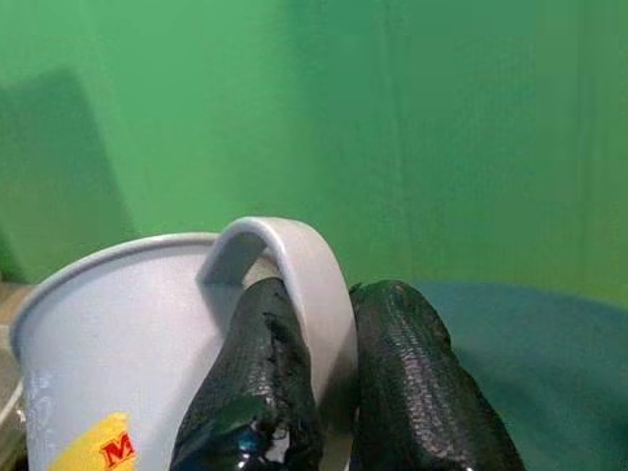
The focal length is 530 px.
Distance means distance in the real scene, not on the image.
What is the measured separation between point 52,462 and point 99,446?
0.62 inches

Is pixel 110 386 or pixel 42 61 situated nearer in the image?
pixel 110 386

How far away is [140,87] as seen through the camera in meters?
0.32

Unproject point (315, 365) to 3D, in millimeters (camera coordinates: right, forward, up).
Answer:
(0, 79, -20)

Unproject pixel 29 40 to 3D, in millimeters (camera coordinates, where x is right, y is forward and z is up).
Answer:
(-185, 336, 126)

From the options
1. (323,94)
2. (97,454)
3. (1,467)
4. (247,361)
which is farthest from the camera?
(323,94)

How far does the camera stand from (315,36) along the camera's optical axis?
0.26 meters

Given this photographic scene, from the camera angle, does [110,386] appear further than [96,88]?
No

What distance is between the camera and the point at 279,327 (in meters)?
0.07

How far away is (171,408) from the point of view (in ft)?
0.33

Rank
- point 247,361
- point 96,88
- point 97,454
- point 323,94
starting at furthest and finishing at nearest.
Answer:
point 96,88 → point 323,94 → point 97,454 → point 247,361

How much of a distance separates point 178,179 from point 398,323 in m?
0.29

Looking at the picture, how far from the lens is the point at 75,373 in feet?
0.37

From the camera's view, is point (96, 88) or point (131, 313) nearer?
point (131, 313)

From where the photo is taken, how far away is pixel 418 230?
0.931ft

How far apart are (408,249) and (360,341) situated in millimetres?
216

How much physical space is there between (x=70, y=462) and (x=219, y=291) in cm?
4.7

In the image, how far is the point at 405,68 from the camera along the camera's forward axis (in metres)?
0.25

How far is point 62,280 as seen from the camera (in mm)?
127

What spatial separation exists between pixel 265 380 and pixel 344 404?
2.2cm

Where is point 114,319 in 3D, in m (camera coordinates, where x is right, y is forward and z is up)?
(-0.045, 0.116, -0.019)

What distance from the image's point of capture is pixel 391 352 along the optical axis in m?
0.07

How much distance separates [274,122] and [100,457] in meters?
0.22
